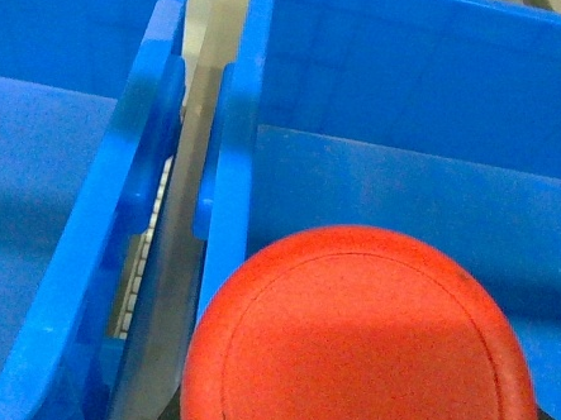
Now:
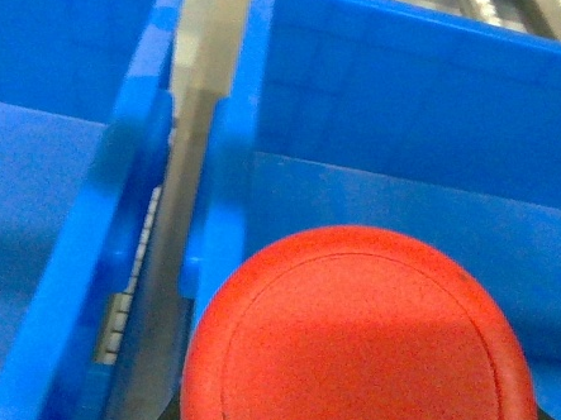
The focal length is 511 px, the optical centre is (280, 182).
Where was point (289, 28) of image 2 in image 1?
[292, 2]
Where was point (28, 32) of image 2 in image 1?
[47, 10]
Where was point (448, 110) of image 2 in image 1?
[446, 81]
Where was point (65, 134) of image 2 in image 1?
[82, 109]
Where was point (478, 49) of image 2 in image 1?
[472, 20]
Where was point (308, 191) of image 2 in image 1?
[312, 161]
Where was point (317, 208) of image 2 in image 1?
[321, 176]
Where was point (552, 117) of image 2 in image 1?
[546, 85]
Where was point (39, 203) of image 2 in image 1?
[59, 171]
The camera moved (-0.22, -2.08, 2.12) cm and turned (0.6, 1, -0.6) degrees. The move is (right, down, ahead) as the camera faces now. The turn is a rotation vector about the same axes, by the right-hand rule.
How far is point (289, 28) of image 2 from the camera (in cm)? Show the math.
Match in image 1: (292, 2)
Lens distortion: small
Corrected for the turn = (292, 2) rotated by (-0.6, -1, 0.6) degrees = (285, 8)
Shift in y = 8 - 28 = -20 px
Pixels from centre = 8 - 182 = -174 px
Depth = (focal length * move down - pixels from centre * move ahead) / shift = (511 * (-2.08) - (-174) * 2.12) / (-20) = (-1062.88 - (-368.88)) / (-20) = -694 / (-20) = 34.7 cm
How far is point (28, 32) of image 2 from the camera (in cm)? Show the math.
Match in image 1: (47, 10)
Lens distortion: small
Corrected for the turn = (47, 10) rotated by (-0.6, -1, 0.6) degrees = (39, 12)
Shift in y = 12 - 32 = -20 px
Pixels from centre = 12 - 182 = -170 px
Depth = (focal length * move down - pixels from centre * move ahead) / shift = (511 * (-2.08) - (-170) * 2.12) / (-20) = (-1062.88 - (-360.4)) / (-20) = -702.48 / (-20) = 35.1 cm
